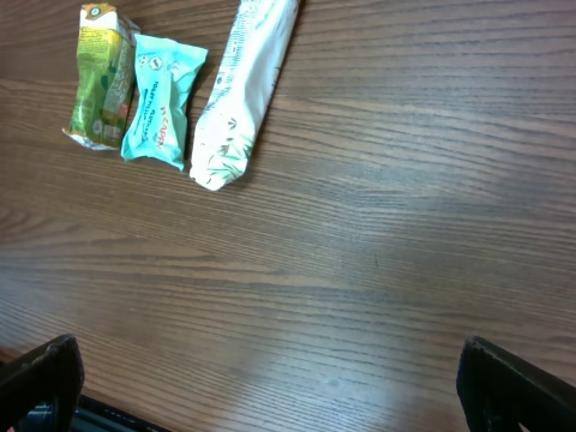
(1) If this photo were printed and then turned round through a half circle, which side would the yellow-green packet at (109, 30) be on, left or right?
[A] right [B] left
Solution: A
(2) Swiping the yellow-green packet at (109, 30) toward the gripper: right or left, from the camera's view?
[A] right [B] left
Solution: A
